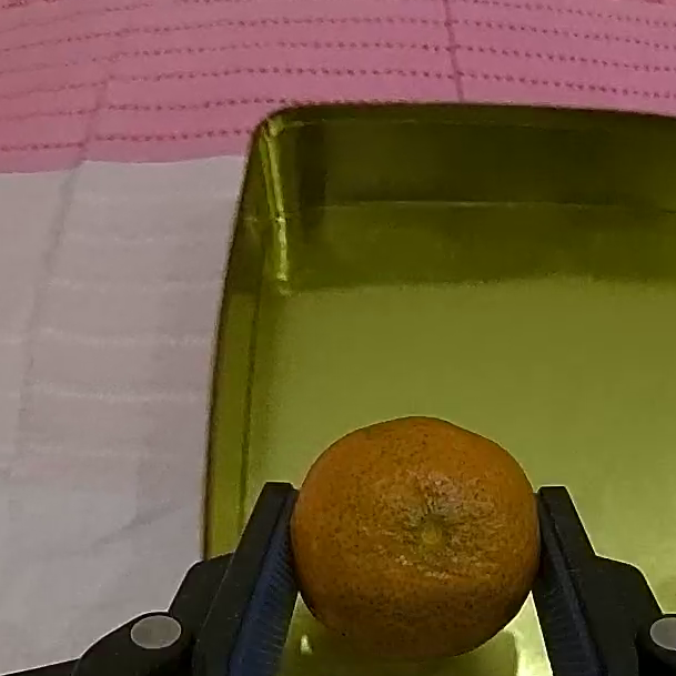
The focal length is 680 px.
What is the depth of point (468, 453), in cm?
10.6
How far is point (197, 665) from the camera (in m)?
0.073
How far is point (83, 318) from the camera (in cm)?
21.2
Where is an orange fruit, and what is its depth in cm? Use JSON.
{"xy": [417, 516], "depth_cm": 9.8}
